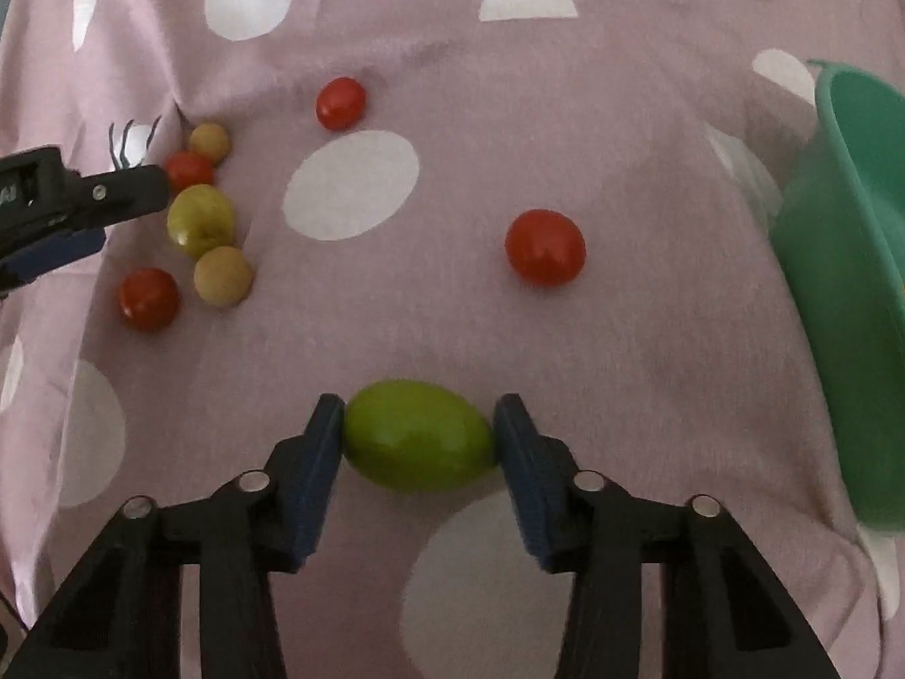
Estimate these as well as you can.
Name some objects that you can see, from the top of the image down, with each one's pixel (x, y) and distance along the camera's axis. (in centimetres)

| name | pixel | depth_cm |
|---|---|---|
| red cherry tomato | [341, 104] | 19.8 |
| light brown round fruit | [210, 140] | 20.8 |
| yellow-green round fruit | [201, 219] | 16.3 |
| red cherry tomato | [545, 247] | 13.2 |
| light brown round fruit | [223, 277] | 15.7 |
| red cherry tomato | [149, 299] | 15.8 |

